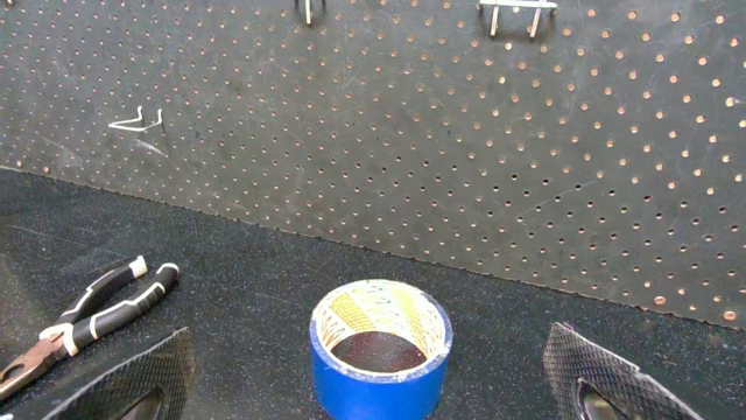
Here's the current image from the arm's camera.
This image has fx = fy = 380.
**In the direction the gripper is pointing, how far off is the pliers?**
13.1 centimeters.

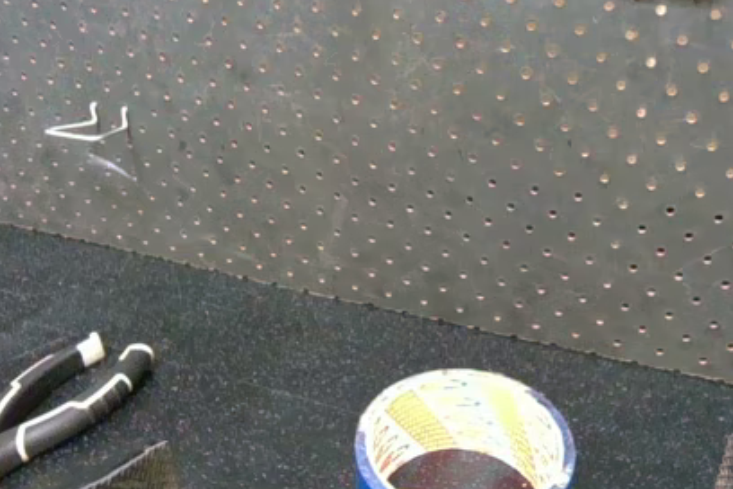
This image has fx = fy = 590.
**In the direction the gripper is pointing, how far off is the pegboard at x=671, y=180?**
23.7 centimeters.

